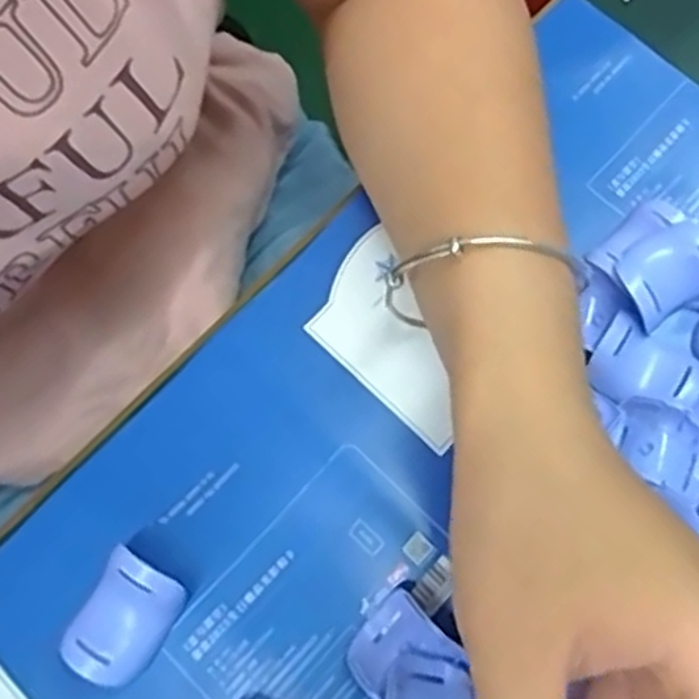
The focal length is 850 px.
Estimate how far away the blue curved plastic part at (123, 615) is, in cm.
27.8
